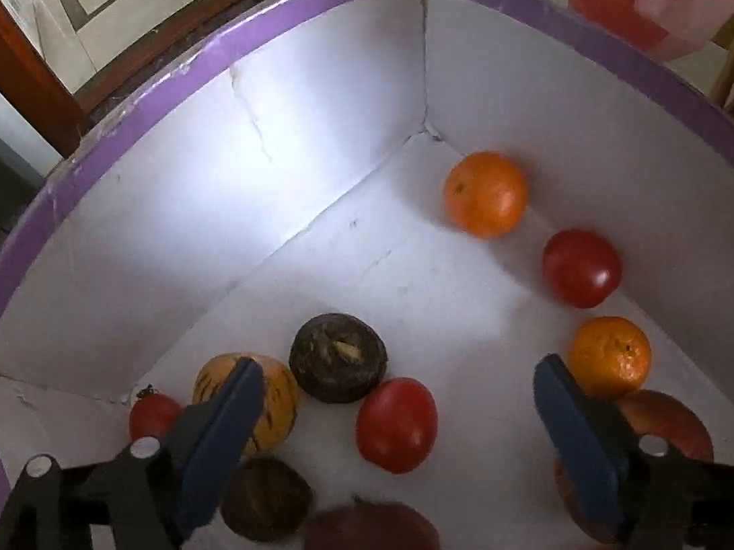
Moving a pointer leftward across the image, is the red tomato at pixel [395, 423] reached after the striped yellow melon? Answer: no
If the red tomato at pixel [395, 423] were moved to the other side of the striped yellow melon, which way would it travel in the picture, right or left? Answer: left
